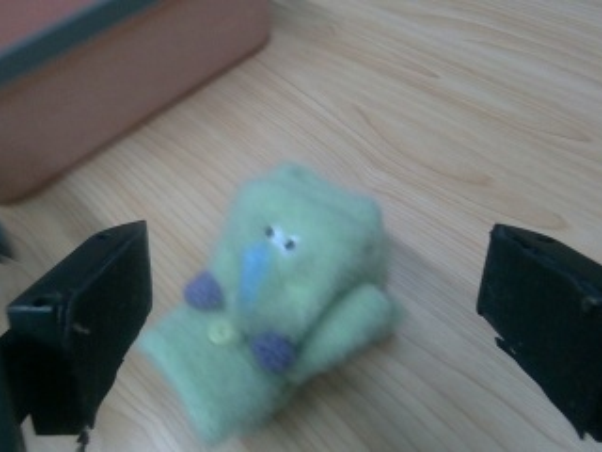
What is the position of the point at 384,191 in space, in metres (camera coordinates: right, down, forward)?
(0.047, -0.020, 0.236)

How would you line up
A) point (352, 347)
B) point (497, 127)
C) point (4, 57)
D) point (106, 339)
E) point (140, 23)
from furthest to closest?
point (497, 127) → point (140, 23) → point (4, 57) → point (352, 347) → point (106, 339)

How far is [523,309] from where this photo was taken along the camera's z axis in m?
0.084

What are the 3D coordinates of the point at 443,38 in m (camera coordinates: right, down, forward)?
(0.105, -0.139, 0.310)

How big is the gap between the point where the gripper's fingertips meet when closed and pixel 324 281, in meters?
0.052

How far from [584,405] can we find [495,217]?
0.536ft

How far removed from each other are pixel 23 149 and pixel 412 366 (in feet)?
0.805

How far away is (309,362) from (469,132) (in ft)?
0.572

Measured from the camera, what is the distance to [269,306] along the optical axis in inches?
6.28

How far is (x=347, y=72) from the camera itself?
298 millimetres

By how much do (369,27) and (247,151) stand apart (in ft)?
0.503

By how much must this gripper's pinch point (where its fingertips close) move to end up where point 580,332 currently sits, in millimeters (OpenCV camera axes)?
(45, 11, -42)

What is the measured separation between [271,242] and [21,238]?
0.176m

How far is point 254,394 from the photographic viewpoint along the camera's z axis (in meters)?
0.161

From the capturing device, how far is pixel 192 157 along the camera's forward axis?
0.868 ft

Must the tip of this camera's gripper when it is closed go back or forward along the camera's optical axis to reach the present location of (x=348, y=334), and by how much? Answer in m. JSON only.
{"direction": "forward", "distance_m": 0.056}

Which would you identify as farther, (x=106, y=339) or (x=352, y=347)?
(x=352, y=347)

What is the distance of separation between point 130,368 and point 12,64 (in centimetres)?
16.6

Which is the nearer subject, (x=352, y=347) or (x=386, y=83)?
(x=352, y=347)

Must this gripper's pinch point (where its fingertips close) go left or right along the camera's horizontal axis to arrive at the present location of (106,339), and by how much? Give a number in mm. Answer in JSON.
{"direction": "left", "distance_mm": 37}

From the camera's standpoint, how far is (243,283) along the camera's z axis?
16.5 cm

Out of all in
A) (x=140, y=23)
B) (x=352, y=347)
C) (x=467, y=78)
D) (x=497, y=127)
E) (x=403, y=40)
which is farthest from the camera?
(x=403, y=40)

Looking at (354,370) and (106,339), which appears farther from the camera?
(354,370)

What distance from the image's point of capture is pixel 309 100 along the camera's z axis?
0.935ft

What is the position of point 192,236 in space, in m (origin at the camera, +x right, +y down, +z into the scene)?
(-0.062, 0.006, 0.230)

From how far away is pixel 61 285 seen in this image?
64 millimetres

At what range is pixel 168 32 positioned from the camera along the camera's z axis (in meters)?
0.253
